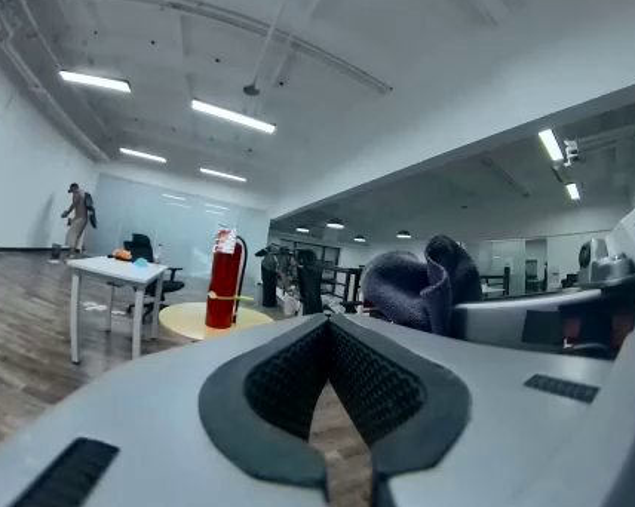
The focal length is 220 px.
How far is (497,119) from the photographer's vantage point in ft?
4.151

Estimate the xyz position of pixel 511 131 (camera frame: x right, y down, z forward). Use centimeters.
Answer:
(150.1, -86.8, 121.3)

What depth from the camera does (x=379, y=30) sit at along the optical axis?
160.0cm

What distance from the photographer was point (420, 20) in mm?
1371

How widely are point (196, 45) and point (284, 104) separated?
1.768 metres

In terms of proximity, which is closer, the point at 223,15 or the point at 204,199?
the point at 223,15

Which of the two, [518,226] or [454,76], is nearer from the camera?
[454,76]

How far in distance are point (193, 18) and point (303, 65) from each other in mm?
1630

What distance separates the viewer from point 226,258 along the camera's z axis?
40.98 inches

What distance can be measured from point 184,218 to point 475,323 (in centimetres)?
709.6

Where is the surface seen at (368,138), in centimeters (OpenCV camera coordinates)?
(73.1, -161.5, 285.0)

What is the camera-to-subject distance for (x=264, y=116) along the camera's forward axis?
3885 mm

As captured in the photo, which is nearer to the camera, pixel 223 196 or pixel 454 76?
pixel 454 76

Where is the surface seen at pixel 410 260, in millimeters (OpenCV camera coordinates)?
(74, 7, 173)

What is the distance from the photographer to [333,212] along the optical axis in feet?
22.251

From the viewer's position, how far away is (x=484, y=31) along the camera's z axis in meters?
1.162

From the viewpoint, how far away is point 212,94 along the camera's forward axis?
3244mm

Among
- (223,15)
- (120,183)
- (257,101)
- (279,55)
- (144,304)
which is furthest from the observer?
(120,183)

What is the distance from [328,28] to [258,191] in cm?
557.4

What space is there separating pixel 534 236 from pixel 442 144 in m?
6.669

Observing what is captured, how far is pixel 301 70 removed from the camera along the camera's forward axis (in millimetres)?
2547

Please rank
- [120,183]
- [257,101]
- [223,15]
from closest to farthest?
1. [223,15]
2. [257,101]
3. [120,183]

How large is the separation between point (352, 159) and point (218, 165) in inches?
186.66
